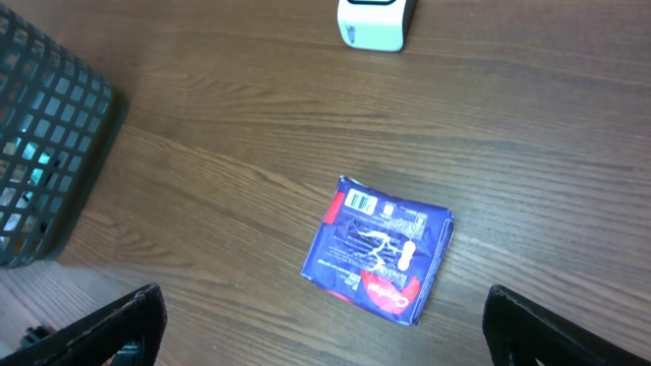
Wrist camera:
between point (473, 178) and point (92, 75) which is further from camera
1) point (473, 178)
2) point (92, 75)
2

Length of the straight line joining point (601, 190) and point (537, 178)?
1) 57 millimetres
2) 100 millimetres
1

What's the depth to point (399, 281)?
1) 195 millimetres
2) 119 millimetres
3) 319 millimetres
3

